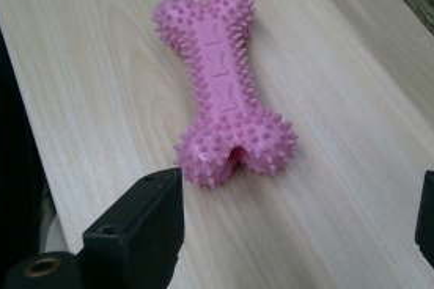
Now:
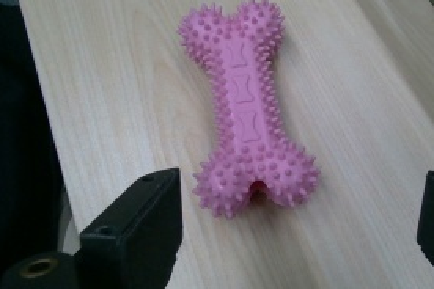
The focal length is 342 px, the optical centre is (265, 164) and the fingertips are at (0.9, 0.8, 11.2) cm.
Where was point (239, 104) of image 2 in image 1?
[215, 78]
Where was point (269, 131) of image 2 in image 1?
[245, 100]
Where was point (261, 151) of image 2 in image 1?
[239, 118]
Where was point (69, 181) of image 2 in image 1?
[49, 169]
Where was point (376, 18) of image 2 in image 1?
[341, 1]
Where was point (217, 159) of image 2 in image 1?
[196, 129]
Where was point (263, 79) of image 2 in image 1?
[237, 54]
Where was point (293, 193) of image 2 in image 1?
[272, 156]
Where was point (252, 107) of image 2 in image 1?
[227, 80]
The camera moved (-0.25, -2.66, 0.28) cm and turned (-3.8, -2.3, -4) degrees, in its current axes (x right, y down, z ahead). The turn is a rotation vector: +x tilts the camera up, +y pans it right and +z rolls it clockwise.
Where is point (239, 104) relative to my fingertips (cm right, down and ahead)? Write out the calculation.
In image 1: (215, 78)
Lens distortion: small
Corrected for the turn = (215, 78) rotated by (3.8, 2.3, 4) degrees = (235, 51)
Shift in y = 51 - 104 = -53 px
Pixels from centre = 51 - 164 = -113 px
Depth = (focal length × move down - pixels from centre × move ahead) / shift = (342 × (-2.66) - (-113) × 0.28) / (-53) = (-909.72 - (-31.64)) / (-53) = -878.08 / (-53) = 16.6 cm
Right of the camera = (x - centre x) × depth / focal length = (239 - 265) × 16.6 / 342 = -1.3 cm
Down from the camera = (y - centre y) × depth / focal length = (104 - 164) × 16.6 / 342 = -2.9 cm
Offset = (right, down, depth) - fingertips = (-1.3, -2.9, 16.6) - (0.9, 0.8, 11.2) = (-2.2, -3.7, 5.4) cm
Would the fingertips close on that exact spot? no
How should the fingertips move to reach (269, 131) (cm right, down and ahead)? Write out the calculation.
In image 1: (245, 100)
Lens distortion: small
Corrected for the turn = (245, 100) rotated by (3.8, 2.3, 4) degrees = (264, 76)
Shift in y = 76 - 131 = -55 px
Pixels from centre = 76 - 164 = -88 px
Depth = (focal length × move down - pixels from centre × move ahead) / shift = (342 × (-2.66) - (-88) × 0.28) / (-55) = (-909.72 - (-24.64)) / (-55) = -885.08 / (-55) = 16.1 cm
Right of the camera = (x - centre x) × depth / focal length = (269 - 265) × 16.1 / 342 = 0.2 cm
Down from the camera = (y - centre y) × depth / focal length = (131 - 164) × 16.1 / 342 = -1.6 cm
Offset = (right, down, depth) - fingertips = (0.2, -1.6, 16.1) - (0.9, 0.8, 11.2) = (-0.7, -2.4, 4.9) cm
Would the fingertips close on that exact spot? no
